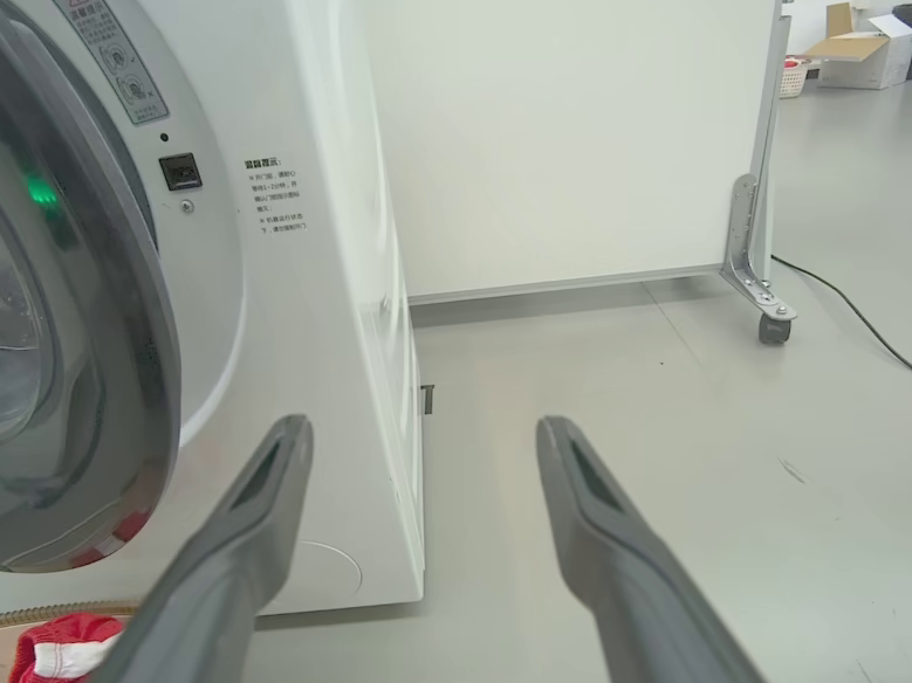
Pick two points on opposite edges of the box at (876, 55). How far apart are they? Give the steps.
Actual size ≈ 34.9 cm
Opposite edges: (821, 41), (908, 63)
Apparent size = √((908 − 821)² + (63 − 41)²) = 90 px
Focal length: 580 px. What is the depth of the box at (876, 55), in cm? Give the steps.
Depth = focal length × actual size ÷ apparent size = 580 × 34.9 ÷ 90 = 224.9 cm
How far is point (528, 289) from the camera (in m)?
1.038
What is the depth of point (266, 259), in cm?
35.6
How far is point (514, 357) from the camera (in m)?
0.961
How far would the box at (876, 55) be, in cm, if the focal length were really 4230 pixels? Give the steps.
Depth = focal length × actual size ÷ apparent size = 4230 × 34.9 ÷ 90 = 1640.3 cm
